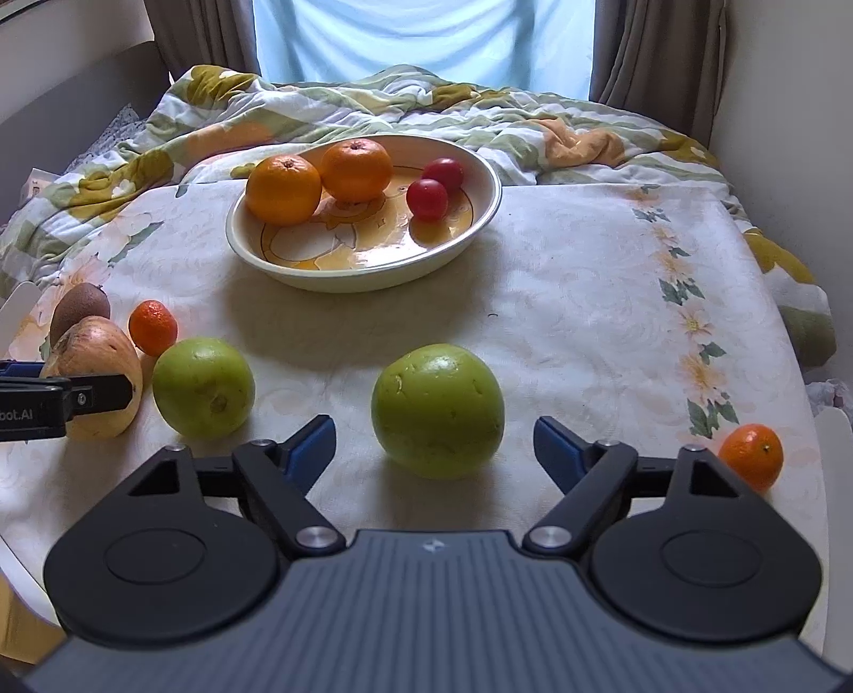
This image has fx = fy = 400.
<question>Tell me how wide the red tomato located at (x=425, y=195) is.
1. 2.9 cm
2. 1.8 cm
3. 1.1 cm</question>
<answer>1. 2.9 cm</answer>
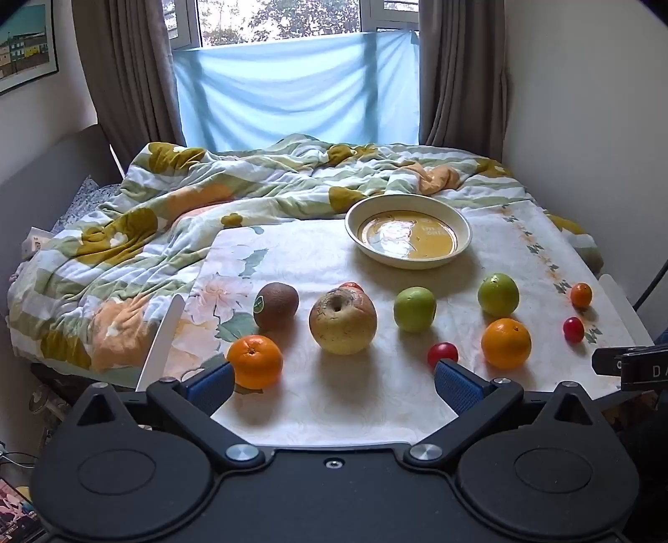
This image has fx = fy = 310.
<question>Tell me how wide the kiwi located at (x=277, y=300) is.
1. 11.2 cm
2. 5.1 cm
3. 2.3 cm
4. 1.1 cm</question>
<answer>2. 5.1 cm</answer>
